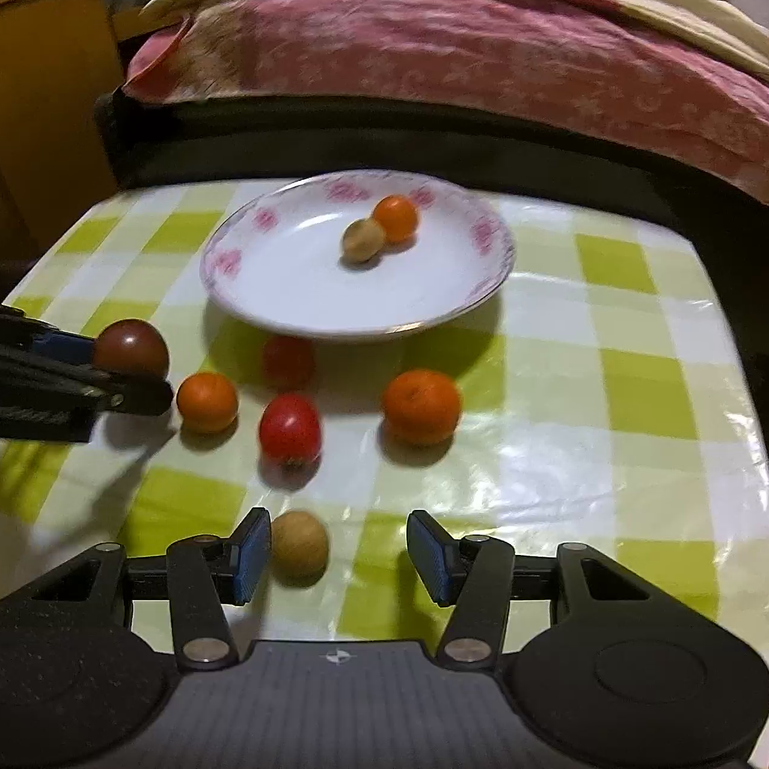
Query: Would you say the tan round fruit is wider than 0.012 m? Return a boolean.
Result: True
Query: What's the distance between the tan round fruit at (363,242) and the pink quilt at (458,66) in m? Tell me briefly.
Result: Around 0.170 m.
